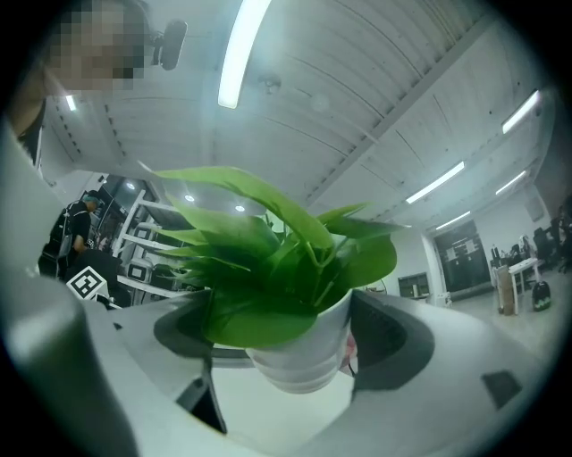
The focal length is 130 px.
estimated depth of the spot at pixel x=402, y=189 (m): 2.1
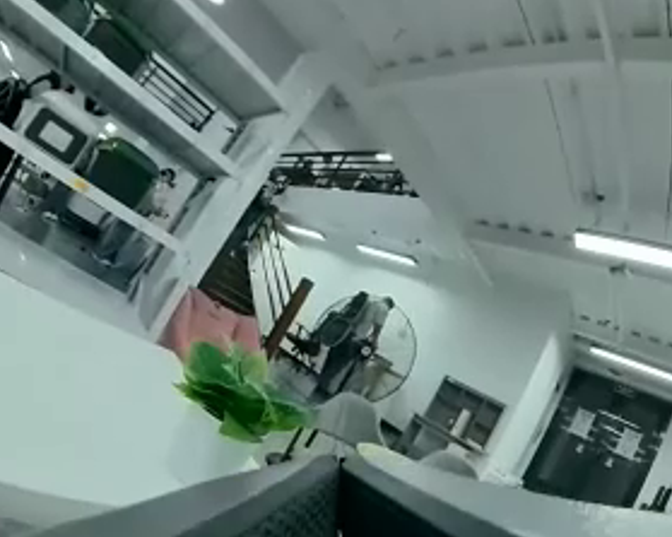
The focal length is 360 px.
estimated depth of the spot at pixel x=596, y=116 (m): 1.8
